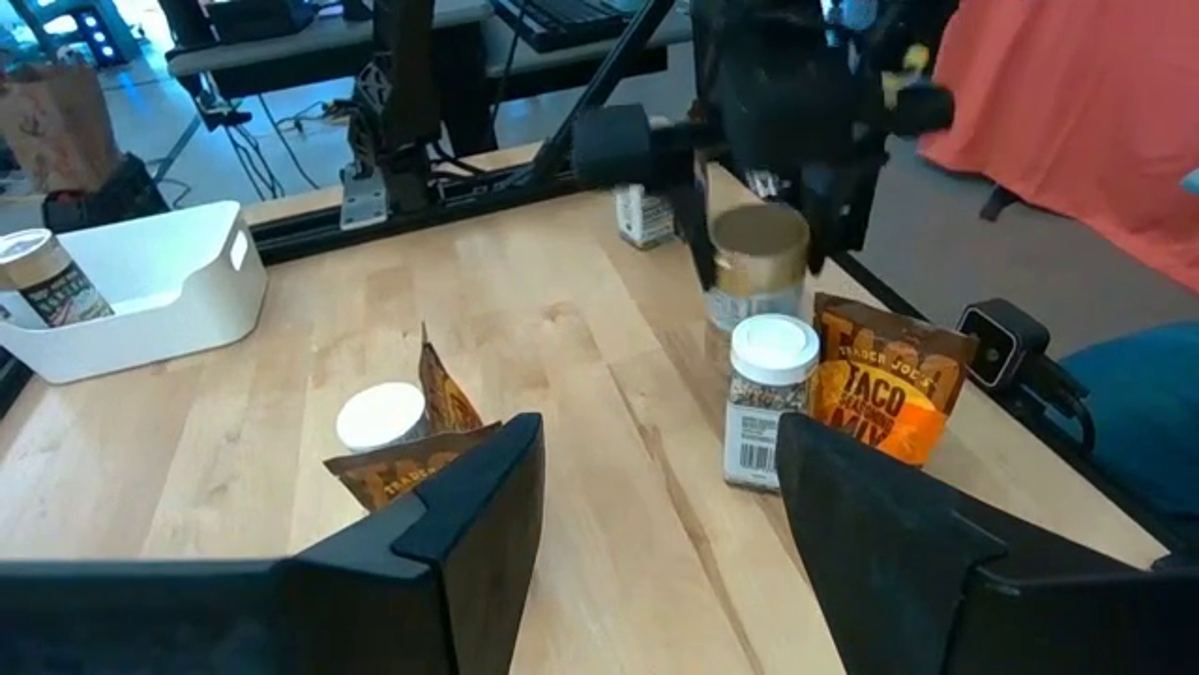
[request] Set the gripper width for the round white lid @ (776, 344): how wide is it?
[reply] Somewhere near 4.3 cm.
